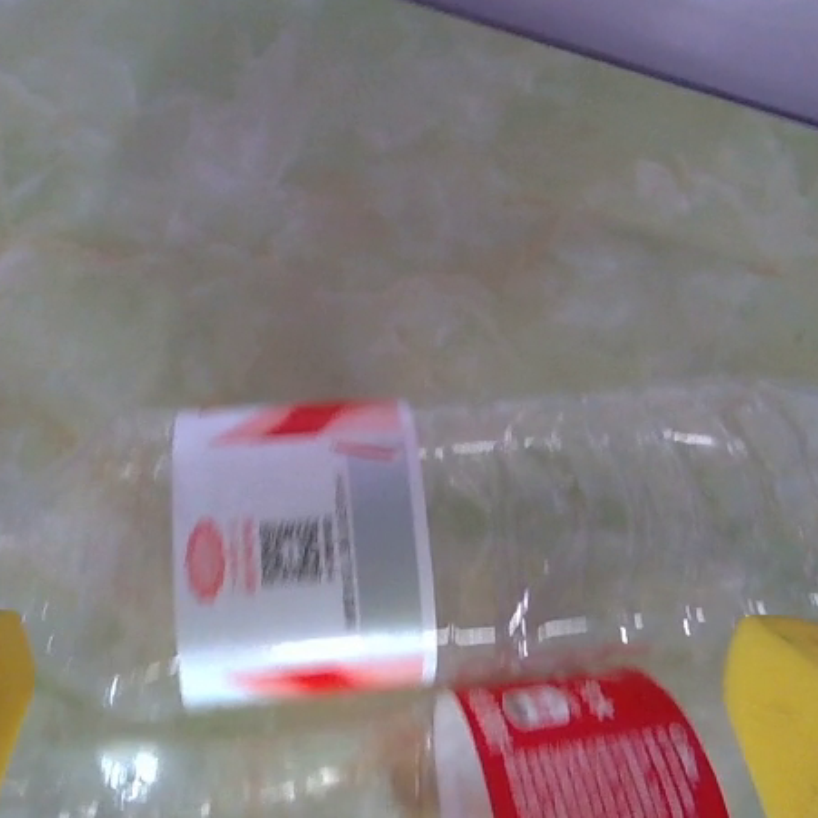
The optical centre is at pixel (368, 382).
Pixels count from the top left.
Prompt: If the camera's axes are x forward, y left, z up, what are the coordinates of the bottle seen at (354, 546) relative to the camera, in cm?
Response: 13.4, 0.3, -3.1

Prompt: Relative to the gripper's fingertips, what are the x, y and z of the red label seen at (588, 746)? Camera axes x forward, y left, z up; units cm.
Response: 4.5, -4.2, -4.2

